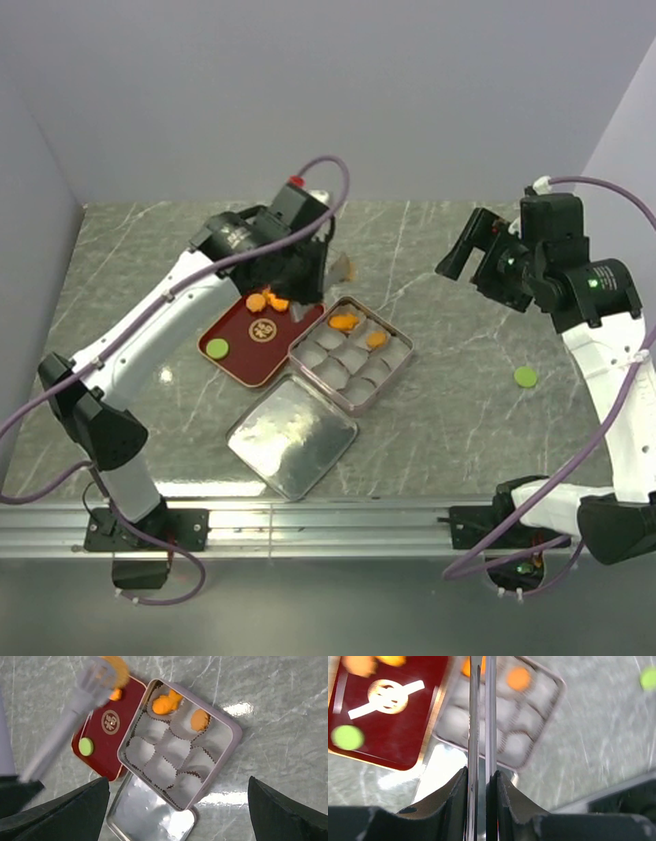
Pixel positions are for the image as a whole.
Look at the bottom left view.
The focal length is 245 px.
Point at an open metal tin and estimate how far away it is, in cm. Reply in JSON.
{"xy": [233, 733], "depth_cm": 37.9}
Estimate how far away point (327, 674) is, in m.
0.36
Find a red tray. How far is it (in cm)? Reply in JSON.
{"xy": [109, 761], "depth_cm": 57.4}
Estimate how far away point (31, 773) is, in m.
0.28
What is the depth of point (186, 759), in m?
0.44
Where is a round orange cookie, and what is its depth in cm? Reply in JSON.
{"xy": [114, 667], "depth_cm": 33.4}
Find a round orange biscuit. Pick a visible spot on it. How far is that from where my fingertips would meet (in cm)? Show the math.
Where the fingertips would meet: at (176, 783), depth ≈ 14.9 cm
Round orange biscuit: at (199, 719), depth ≈ 42.9 cm
Ahead = object depth - fingertip depth = 42.9 - 14.9 = 28.0 cm
Right of the fingertips ≈ 3.0 cm
Down from the fingertips ≈ -7.8 cm
Straight-line distance = √(ahead² + right² + down²) = √(28.0² + 3.0² + (-7.8)²) = 29.2 cm
